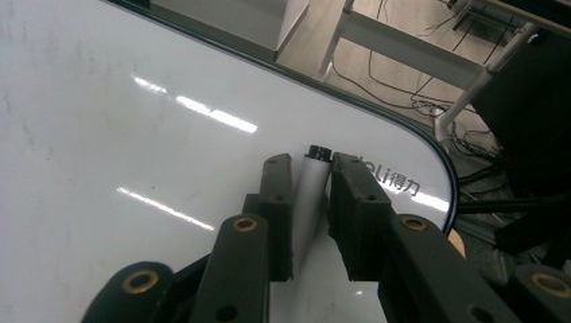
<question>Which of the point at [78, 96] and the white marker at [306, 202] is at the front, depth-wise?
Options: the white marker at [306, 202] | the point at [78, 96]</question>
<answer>the white marker at [306, 202]</answer>
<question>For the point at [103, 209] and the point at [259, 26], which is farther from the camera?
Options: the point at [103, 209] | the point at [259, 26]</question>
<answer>the point at [259, 26]</answer>
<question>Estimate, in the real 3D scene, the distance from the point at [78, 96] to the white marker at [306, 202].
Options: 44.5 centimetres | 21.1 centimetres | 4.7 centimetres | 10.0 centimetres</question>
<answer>10.0 centimetres</answer>
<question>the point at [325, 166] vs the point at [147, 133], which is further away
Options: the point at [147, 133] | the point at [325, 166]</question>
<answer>the point at [147, 133]</answer>
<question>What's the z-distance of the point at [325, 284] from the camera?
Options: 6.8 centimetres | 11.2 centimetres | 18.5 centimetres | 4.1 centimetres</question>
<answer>11.2 centimetres</answer>
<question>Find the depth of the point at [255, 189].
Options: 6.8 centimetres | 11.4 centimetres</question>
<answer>11.4 centimetres</answer>
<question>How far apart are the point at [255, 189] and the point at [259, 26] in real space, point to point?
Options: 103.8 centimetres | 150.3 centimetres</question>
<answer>150.3 centimetres</answer>
